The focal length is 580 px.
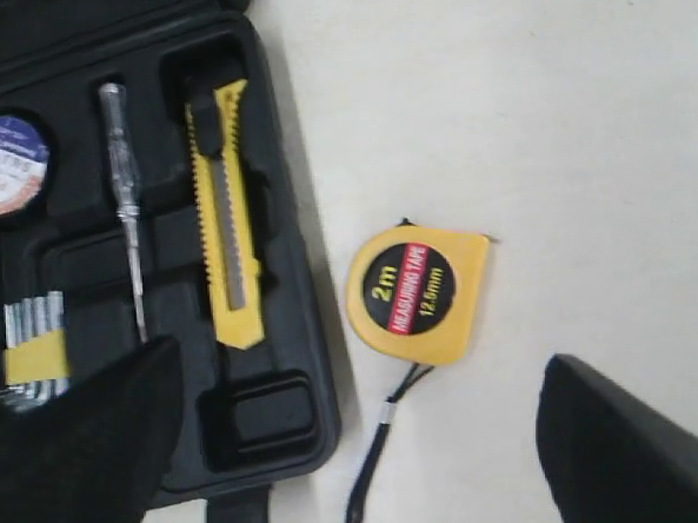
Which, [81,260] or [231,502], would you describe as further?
[81,260]

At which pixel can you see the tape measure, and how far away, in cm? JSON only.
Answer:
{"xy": [419, 292], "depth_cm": 25.4}

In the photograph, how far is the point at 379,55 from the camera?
0.292m

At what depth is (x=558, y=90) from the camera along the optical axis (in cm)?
27.2

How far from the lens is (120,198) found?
0.282 meters

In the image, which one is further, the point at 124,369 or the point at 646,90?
the point at 646,90

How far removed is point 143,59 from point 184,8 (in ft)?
0.106

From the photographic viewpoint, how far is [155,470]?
110mm

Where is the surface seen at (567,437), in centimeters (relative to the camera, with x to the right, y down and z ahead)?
(4.0, 3.2, 10.7)

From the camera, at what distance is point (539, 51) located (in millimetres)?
276

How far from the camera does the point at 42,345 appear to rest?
28.1cm

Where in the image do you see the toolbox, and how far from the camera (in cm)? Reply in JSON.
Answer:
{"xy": [291, 278], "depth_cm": 26.1}

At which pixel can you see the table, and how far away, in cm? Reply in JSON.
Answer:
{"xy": [586, 159], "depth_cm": 26.6}

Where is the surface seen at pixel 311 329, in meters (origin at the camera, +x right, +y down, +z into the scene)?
(-0.017, 0.030, 0.256)

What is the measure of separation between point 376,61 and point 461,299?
129mm

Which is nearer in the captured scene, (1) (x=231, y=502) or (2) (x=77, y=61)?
(1) (x=231, y=502)

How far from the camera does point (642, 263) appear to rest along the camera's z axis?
0.844 ft

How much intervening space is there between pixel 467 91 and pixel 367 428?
6.60 inches

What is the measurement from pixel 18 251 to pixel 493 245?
23.7 cm

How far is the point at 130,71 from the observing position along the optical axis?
28.7 cm
